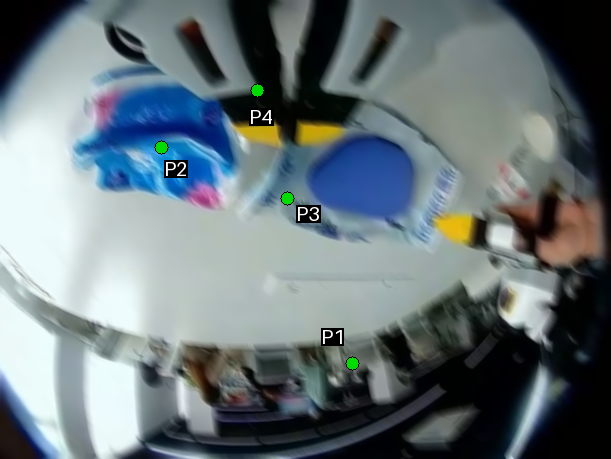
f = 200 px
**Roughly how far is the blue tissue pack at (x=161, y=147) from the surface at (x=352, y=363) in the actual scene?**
307.4 centimetres

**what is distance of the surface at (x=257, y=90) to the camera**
5.7 centimetres

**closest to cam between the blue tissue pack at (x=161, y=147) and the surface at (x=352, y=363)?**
The blue tissue pack at (x=161, y=147)

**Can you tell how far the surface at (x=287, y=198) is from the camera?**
16.0 centimetres

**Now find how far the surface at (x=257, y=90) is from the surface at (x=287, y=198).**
10.6 centimetres

